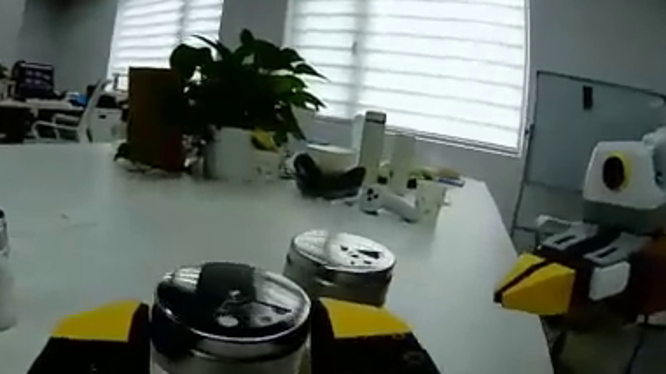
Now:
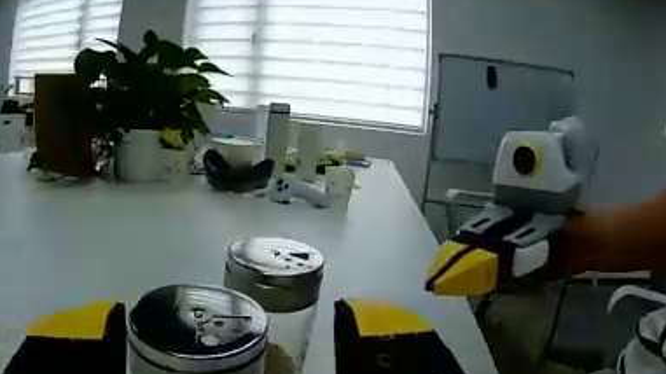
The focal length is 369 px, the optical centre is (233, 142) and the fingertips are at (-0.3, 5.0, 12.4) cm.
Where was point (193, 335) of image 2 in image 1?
[216, 312]
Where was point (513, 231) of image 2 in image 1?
[595, 250]
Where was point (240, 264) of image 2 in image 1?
[301, 256]
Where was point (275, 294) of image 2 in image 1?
[335, 292]
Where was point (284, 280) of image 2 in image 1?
[347, 277]
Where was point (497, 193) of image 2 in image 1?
[585, 211]
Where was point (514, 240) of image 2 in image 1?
[595, 258]
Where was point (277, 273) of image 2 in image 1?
[340, 268]
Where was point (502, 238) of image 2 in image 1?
[583, 256]
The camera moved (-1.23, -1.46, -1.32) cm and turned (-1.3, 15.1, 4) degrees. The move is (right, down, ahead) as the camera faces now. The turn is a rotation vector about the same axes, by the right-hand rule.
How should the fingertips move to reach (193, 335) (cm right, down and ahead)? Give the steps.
Match in image 1: (216, 312)
Lens distortion: too large to triangulate
Depth by eye ~ 11.2 cm
Right of the camera ~ -1.4 cm
Down from the camera ~ 6.5 cm
From the fingertips = (right, down, depth) - fingertips = (-1.4, 6.5, 11.2) - (-0.3, 5.0, 12.4) = (-1.1, 1.5, -1.2) cm
If I closed now, would that point be between the fingertips? maybe
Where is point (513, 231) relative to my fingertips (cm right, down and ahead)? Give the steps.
Match in image 1: (595, 250)
Lens distortion: too large to triangulate
Depth by eye ~ 19.6 cm
Right of the camera ~ 19.4 cm
Down from the camera ~ 6.2 cm
From the fingertips = (right, down, depth) - fingertips = (19.4, 6.2, 19.6) - (-0.3, 5.0, 12.4) = (19.7, 1.2, 7.2) cm
If I closed now, would that point be between the fingertips? no
